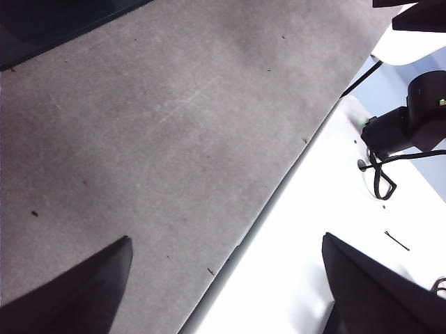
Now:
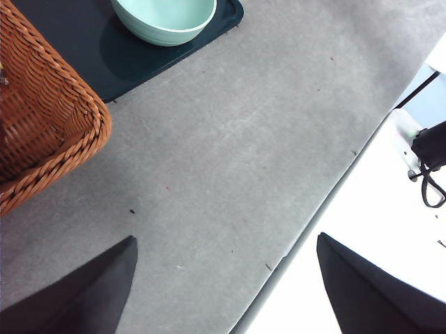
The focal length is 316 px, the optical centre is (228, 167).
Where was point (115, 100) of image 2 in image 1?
[13, 68]
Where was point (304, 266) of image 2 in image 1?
[251, 267]
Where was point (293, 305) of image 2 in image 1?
[238, 313]
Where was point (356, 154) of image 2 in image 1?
[306, 142]
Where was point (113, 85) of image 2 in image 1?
[10, 49]
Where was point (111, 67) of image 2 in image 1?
[8, 26]
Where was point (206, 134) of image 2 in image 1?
[137, 116]
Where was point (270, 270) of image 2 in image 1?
[213, 275]
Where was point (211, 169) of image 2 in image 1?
[143, 158]
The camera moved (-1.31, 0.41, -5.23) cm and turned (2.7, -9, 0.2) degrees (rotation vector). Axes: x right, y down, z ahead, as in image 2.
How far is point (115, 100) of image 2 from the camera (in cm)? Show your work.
Match in image 1: (13, 68)
Lens distortion: small
Without the rotation = (13, 68) rotated by (-2.7, 9, -0.2) degrees = (81, 92)
Parallax in x = 81 - 115 = -34 px
Pixels from centre = 81 - 228 = -147 px
Depth = (focal length * move right - pixels from centre * move ahead) / parallax = (316 * (-1.31) - (-147) * (-5.23)) / (-34) = (-413.96 - 768.81) / (-34) = -1182.77 / (-34) = 34.8 cm
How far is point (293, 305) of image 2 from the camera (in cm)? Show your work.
Match in image 1: (238, 313)
Lens distortion: small
Without the rotation = (238, 313) rotated by (-2.7, 9, -0.2) degrees = (290, 334)
Parallax in y = 334 - 305 = 29 px
Pixels from centre = 334 - 167 = 167 px
Depth = (focal length * move down - pixels from centre * move ahead) / parallax = (316 * 0.41 - 167 * (-5.23)) / 29 = (129.56 - (-873.41)) / 29 = 1002.97 / 29 = 34.6 cm
